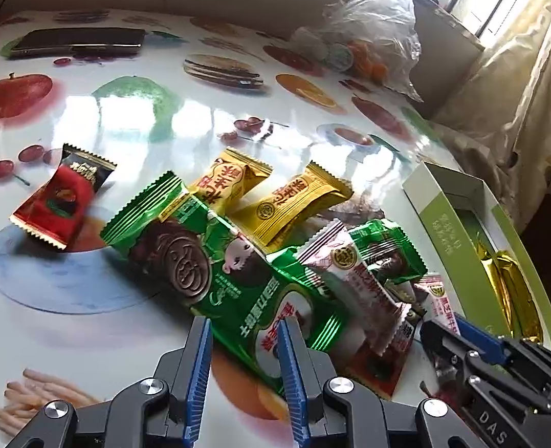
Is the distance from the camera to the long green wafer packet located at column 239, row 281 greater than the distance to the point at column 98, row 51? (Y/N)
N.

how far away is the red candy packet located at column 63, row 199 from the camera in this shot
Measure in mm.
139 mm.

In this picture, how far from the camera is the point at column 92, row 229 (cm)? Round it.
15 cm.

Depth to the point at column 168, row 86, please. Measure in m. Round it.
0.26 m.

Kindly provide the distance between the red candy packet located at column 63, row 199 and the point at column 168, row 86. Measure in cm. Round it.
17 cm.

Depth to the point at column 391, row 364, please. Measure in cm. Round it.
16 cm.

